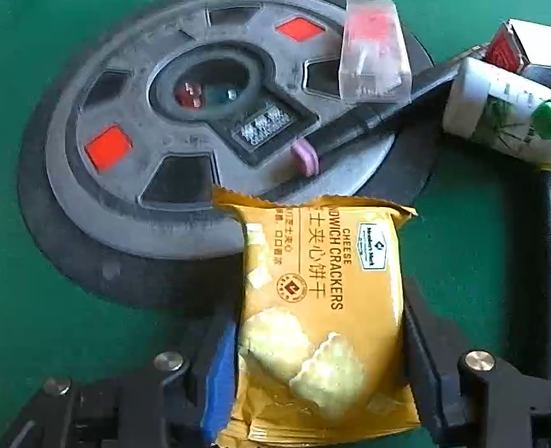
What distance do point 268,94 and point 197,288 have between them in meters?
0.097

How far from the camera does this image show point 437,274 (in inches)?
5.12

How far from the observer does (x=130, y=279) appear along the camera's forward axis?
0.462 ft

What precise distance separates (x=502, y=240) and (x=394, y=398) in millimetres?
80

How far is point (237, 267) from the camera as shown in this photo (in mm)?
139

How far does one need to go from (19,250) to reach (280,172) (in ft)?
0.416

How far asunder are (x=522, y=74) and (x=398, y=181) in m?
0.075

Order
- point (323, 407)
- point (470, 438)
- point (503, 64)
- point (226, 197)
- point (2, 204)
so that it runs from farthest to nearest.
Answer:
point (2, 204)
point (503, 64)
point (226, 197)
point (323, 407)
point (470, 438)

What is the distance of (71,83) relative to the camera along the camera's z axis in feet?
0.673

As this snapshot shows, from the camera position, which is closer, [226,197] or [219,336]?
[219,336]

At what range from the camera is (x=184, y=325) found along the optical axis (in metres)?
0.131

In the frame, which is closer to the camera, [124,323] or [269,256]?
[269,256]

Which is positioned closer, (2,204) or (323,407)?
(323,407)

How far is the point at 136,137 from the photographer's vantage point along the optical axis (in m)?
0.174

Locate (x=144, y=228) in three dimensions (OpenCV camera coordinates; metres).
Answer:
(-0.053, 0.002, 0.150)

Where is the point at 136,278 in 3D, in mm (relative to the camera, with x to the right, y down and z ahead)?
(-53, 21, 141)

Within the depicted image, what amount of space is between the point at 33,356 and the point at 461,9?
307 millimetres

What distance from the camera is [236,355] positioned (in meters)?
0.096

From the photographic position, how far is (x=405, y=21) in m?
0.205

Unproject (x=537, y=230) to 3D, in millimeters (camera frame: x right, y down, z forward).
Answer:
(102, 5, 128)

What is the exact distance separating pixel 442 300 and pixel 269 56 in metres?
0.148

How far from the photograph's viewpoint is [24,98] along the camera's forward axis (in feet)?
0.683

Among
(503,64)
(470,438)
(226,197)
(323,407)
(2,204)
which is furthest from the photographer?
(2,204)
